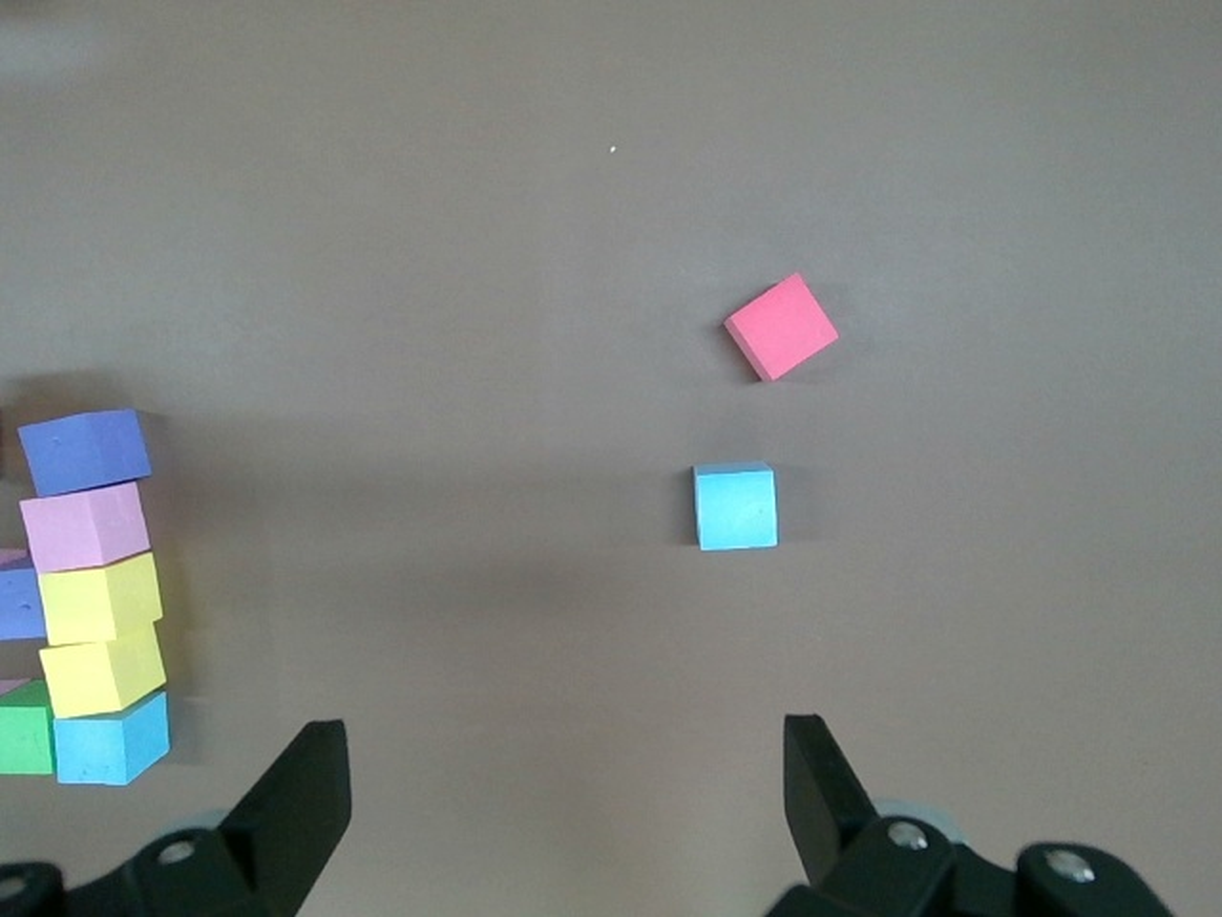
An arm moving in from the image's left side grabs the first object it reaches horizontally. Which is it, the pink block at pixel (783, 325) or the purple block at pixel (23, 621)?
the purple block
Hit the purple block at pixel (23, 621) sideways toward the farthest side edge of the frame. Which way is that, left or right?
right
If a zoomed-in crop is centered on the pink block at pixel (783, 325) and I want it on the light blue cube at pixel (107, 749) instead, which way do I slide the crop, right or left?
left
